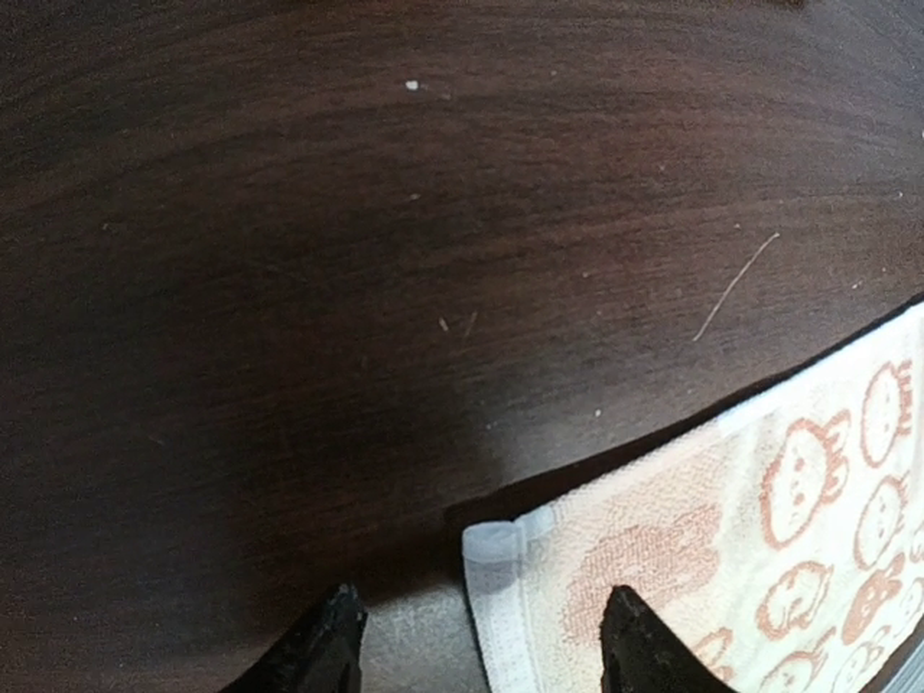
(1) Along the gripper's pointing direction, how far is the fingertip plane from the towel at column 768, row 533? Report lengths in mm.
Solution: Approximately 46 mm.
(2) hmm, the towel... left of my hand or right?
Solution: Right.
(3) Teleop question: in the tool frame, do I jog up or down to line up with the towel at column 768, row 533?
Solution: Down.
